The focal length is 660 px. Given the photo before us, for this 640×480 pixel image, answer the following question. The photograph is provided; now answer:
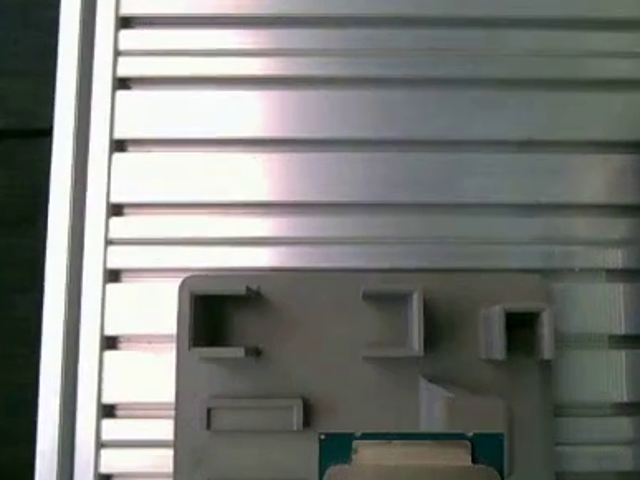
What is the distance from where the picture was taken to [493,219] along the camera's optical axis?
393 millimetres

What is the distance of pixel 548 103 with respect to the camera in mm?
400

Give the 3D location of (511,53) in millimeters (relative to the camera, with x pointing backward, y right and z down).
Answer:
(-407, 120, -117)

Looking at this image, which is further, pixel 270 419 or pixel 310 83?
pixel 310 83

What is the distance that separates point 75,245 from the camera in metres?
0.41

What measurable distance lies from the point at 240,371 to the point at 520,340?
6.35 inches

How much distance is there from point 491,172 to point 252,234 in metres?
0.15

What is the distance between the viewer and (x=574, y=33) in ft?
1.33

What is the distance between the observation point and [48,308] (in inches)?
15.82

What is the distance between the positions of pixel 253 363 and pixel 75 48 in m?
0.23

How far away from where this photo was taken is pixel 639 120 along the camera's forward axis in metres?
0.39

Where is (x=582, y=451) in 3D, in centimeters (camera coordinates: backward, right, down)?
(-36.8, 15.4, 12.3)

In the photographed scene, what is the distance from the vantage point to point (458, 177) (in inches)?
15.64

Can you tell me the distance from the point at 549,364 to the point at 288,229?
174 mm

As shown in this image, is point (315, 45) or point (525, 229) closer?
point (525, 229)

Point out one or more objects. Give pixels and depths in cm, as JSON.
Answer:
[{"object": "fixture", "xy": [277, 409], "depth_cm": 36.7}]

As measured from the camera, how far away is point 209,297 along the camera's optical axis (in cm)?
37.7

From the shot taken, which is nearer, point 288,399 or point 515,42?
point 288,399
